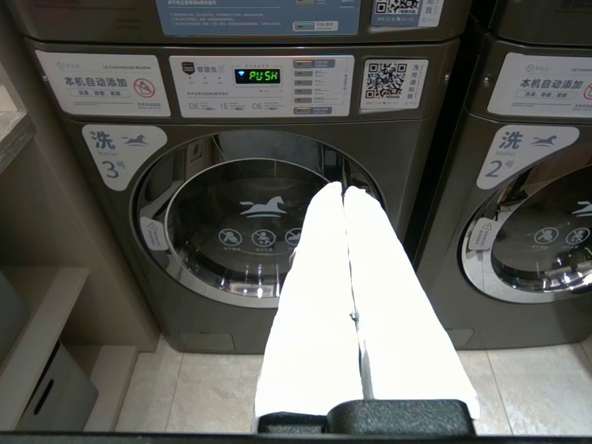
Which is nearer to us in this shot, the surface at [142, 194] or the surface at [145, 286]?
the surface at [142, 194]
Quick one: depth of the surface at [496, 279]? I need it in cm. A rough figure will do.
~103 cm
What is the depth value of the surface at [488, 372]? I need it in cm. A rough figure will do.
~128 cm
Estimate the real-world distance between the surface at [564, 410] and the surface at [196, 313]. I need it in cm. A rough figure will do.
~114 cm
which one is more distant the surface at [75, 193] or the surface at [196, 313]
the surface at [196, 313]
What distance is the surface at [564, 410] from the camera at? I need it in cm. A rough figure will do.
~119 cm
